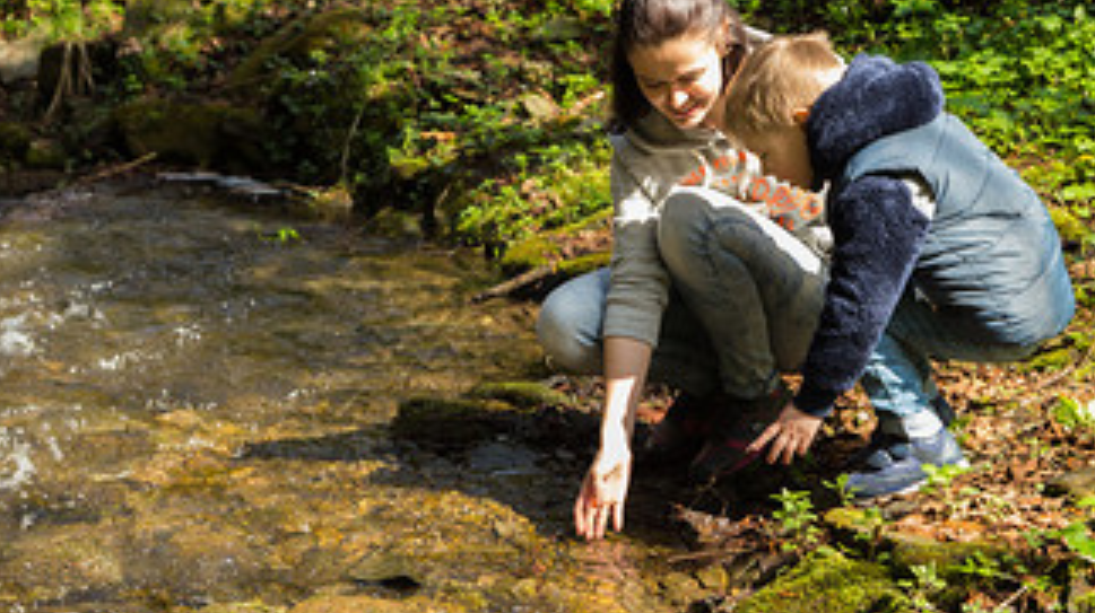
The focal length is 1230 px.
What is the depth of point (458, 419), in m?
3.943
